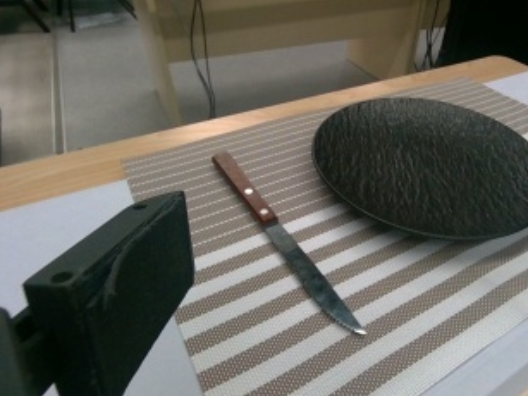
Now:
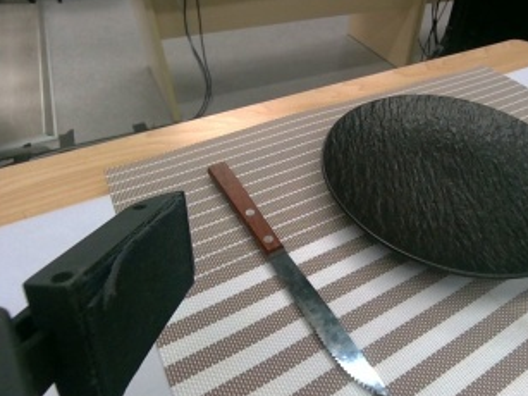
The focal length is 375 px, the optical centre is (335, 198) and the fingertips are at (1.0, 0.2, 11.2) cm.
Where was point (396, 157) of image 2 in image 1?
[379, 149]
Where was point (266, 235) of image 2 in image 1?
[263, 209]
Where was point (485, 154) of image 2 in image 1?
[460, 147]
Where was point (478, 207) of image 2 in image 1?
[451, 189]
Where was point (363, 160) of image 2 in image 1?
[349, 151]
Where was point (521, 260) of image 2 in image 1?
[484, 228]
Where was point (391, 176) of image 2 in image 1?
[374, 164]
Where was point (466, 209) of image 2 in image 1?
[440, 190]
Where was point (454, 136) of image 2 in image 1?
[432, 133]
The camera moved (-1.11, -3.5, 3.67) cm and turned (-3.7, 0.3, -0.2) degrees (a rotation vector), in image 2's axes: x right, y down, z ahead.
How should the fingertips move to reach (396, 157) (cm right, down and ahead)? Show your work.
In image 1: (379, 149)
Lens distortion: small
With the camera's turn undone = (379, 149) rotated by (3.7, -0.3, 0.2) degrees = (378, 124)
Shift in y = 124 − 157 = -33 px
Pixels from centre = 124 − 198 = -74 px
Depth = (focal length × move down − pixels from centre × move ahead) / shift = (375 × (-3.5) − (-74) × 3.67) / (-33) = (-1312.5 − (-271.58)) / (-33) = -1040.92 / (-33) = 31.5 cm
Right of the camera = (x − centre x) × depth / focal length = (396 − 335) × 31.5 / 375 = 5.1 cm
Down from the camera = (y − centre y) × depth / focal length = (157 − 198) × 31.5 / 375 = -3.4 cm
From the fingertips = (right, down, depth) − fingertips = (5.1, -3.4, 31.5) − (1.0, 0.2, 11.2) = (4.1, -3.6, 20.3) cm
Between the fingers? no
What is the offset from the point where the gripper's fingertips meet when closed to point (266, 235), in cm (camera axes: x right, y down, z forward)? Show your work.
In image 1: (263, 209)
Lens distortion: small
With the camera's turn undone = (263, 209) rotated by (3.7, -0.3, 0.2) degrees = (261, 185)
Shift in y = 185 − 235 = -50 px
Pixels from centre = 185 − 198 = -13 px
Depth = (focal length × move down − pixels from centre × move ahead) / shift = (375 × (-3.5) − (-13) × 3.67) / (-50) = (-1312.5 − (-47.71)) / (-50) = -1264.79 / (-50) = 25.3 cm
Right of the camera = (x − centre x) × depth / focal length = (266 − 335) × 25.3 / 375 = -4.7 cm
Down from the camera = (y − centre y) × depth / focal length = (235 − 198) × 25.3 / 375 = 2.5 cm
From the fingertips = (right, down, depth) − fingertips = (-4.7, 2.5, 25.3) − (1.0, 0.2, 11.2) = (-5.7, 2.3, 14.1) cm
Between the fingers? no
